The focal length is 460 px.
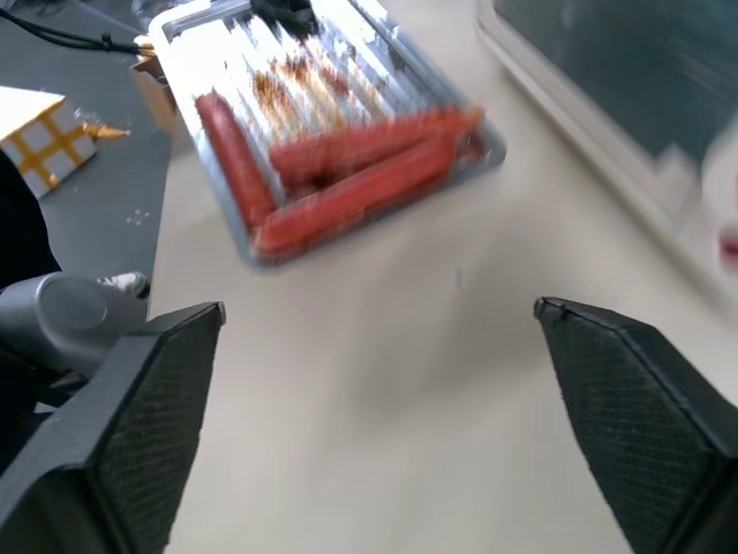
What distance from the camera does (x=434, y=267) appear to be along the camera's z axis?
24.8 centimetres

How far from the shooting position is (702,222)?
0.193 metres

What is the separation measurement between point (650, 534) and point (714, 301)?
0.647 ft

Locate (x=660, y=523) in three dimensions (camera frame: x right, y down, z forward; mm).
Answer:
(42, 35, 63)

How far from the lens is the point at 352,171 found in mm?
232

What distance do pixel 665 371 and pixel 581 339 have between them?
20 millimetres

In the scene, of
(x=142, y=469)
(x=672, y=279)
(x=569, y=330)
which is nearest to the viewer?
(x=142, y=469)

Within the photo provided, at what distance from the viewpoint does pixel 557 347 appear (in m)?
0.097

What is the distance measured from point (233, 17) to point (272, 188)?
0.211 meters

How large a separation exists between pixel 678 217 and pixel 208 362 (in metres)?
0.215

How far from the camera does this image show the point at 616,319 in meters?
0.080

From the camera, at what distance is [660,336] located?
7.3cm

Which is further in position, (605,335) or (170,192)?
(170,192)

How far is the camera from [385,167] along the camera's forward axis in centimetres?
23.3

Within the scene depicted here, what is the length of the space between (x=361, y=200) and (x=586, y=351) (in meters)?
0.160

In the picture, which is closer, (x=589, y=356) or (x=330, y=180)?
(x=589, y=356)

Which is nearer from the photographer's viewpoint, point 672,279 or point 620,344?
point 620,344

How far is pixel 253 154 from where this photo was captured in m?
0.249

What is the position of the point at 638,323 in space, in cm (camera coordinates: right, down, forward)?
(4.6, 0.8, 7.6)

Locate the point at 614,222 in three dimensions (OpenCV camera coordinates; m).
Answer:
(0.141, -0.030, 0.254)

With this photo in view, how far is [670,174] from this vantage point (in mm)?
200

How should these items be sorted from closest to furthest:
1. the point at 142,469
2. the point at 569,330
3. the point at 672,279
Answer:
the point at 142,469, the point at 569,330, the point at 672,279

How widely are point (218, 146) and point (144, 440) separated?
21.4cm
